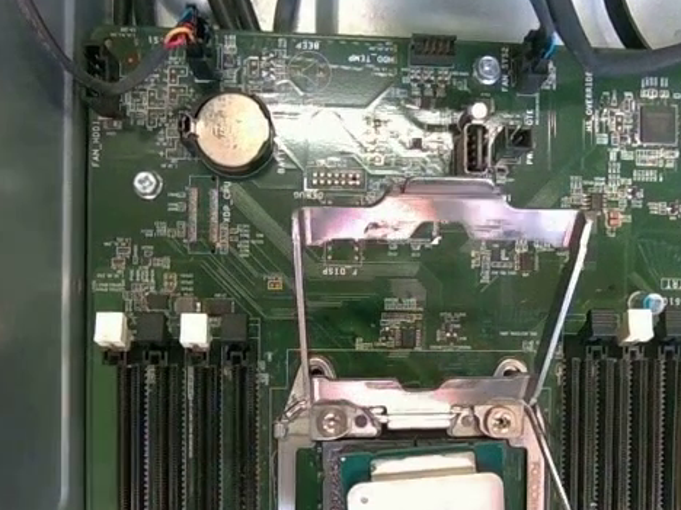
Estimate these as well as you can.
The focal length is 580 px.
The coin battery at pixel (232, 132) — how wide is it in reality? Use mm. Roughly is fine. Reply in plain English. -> Just about 23 millimetres.
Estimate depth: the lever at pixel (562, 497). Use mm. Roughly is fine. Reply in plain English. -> Approximately 166 millimetres.
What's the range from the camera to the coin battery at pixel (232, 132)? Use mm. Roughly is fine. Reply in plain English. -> Somewhere near 155 millimetres.
